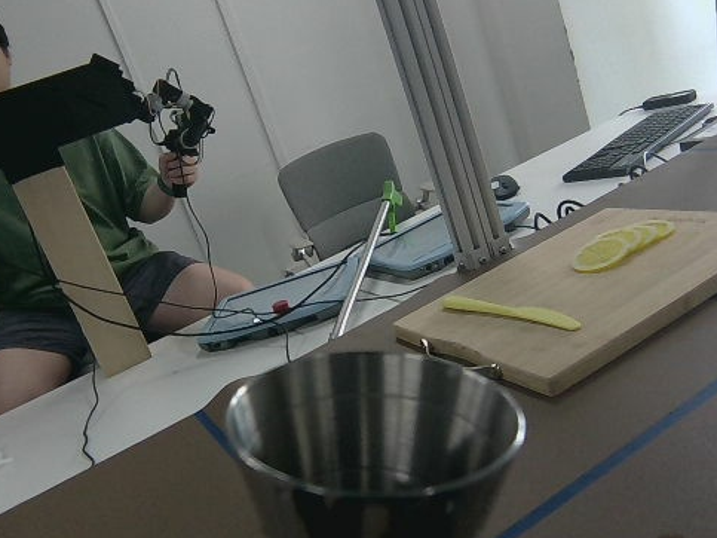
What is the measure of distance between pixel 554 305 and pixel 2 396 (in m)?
1.109

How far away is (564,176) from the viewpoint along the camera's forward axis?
1.484 m

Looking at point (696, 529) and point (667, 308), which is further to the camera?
point (667, 308)

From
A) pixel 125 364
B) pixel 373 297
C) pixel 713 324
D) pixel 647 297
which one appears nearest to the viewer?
pixel 713 324

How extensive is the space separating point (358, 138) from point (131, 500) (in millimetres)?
2064

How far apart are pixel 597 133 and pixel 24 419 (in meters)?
1.502

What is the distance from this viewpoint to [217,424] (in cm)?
68.6

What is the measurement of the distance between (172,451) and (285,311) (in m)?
0.529

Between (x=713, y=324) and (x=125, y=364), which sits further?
(x=125, y=364)

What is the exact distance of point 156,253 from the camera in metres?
1.662

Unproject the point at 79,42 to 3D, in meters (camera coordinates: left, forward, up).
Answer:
(0.990, 2.396, 0.805)

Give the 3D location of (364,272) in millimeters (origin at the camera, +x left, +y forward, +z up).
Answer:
(-10, 1208, -6)

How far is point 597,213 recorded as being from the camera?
0.908 metres

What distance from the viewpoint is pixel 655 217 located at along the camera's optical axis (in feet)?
2.561

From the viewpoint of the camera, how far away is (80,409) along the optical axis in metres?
1.156

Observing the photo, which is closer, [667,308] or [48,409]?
[667,308]

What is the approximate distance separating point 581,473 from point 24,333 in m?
1.311

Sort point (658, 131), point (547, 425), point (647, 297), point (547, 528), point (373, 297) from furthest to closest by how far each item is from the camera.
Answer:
point (658, 131), point (373, 297), point (647, 297), point (547, 425), point (547, 528)

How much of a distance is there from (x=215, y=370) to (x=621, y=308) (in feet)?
2.282

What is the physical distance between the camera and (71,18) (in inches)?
93.63

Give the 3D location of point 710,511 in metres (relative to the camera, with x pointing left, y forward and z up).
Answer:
(-0.191, 0.388, -0.133)

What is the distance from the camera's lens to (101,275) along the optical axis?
123.8cm

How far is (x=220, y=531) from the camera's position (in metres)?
0.515
